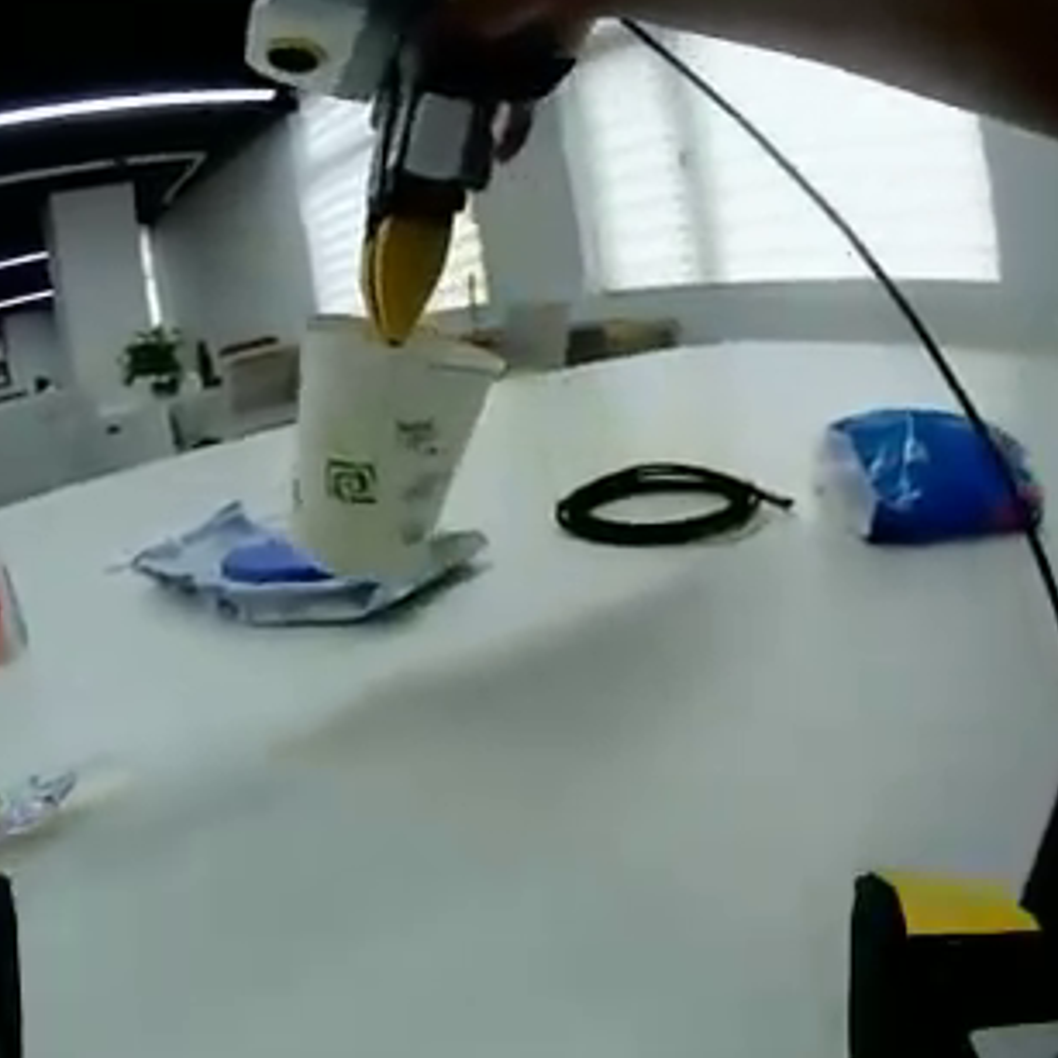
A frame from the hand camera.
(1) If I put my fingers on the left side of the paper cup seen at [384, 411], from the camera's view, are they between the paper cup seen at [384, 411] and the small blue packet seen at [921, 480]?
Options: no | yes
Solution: no
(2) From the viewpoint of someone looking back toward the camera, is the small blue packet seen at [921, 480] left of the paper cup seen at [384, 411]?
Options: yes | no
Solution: yes
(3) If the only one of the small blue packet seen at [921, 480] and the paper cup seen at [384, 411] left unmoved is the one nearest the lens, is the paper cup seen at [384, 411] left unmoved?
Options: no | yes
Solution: yes
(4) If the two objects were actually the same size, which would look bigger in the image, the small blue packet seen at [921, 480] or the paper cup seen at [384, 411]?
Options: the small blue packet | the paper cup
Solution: the paper cup
